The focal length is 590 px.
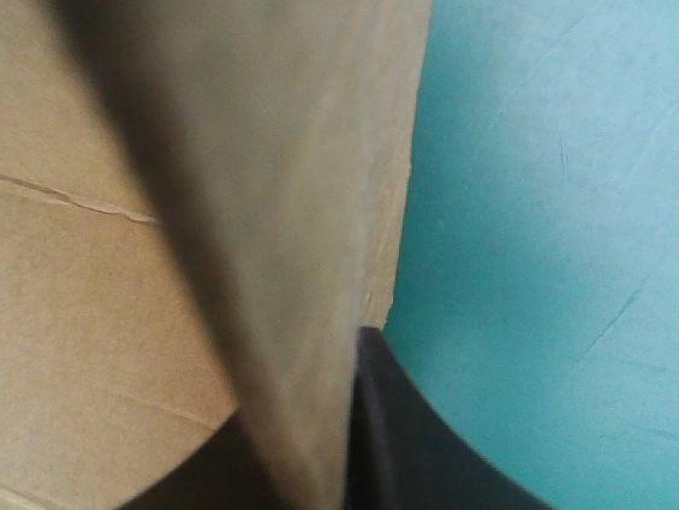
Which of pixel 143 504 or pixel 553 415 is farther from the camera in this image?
pixel 553 415

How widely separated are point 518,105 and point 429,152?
0.034 meters

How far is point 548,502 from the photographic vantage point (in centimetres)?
21.7

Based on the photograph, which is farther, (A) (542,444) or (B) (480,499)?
(A) (542,444)

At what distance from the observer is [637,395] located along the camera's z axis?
0.204 m

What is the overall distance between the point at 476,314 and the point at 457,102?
76mm

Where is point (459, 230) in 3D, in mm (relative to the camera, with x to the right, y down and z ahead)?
(43, -9, 213)

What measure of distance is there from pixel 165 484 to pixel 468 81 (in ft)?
0.577

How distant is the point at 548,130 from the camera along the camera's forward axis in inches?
7.97

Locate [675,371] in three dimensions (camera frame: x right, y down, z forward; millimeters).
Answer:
(109, 37, 199)

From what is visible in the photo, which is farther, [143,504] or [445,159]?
[445,159]

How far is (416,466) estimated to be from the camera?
75 mm

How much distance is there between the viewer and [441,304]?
218mm

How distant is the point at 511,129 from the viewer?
0.674 ft

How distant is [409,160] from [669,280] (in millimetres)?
93

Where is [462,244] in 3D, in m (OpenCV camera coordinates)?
(0.044, -0.004, 0.214)

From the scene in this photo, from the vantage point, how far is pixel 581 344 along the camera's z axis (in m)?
0.206

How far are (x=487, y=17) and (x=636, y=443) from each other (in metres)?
0.152

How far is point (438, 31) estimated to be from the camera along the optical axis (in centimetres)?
20.8

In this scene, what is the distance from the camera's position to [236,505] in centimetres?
6.4
